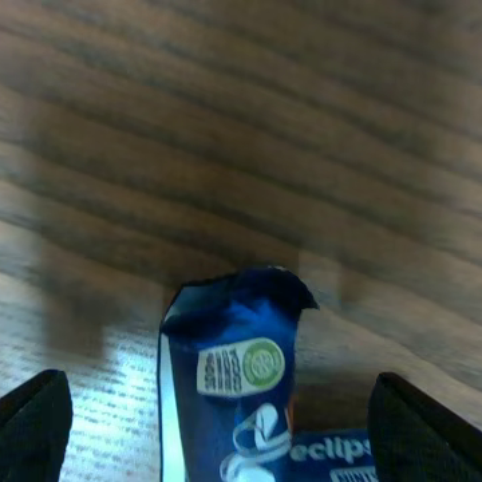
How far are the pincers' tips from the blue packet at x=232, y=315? 20 millimetres
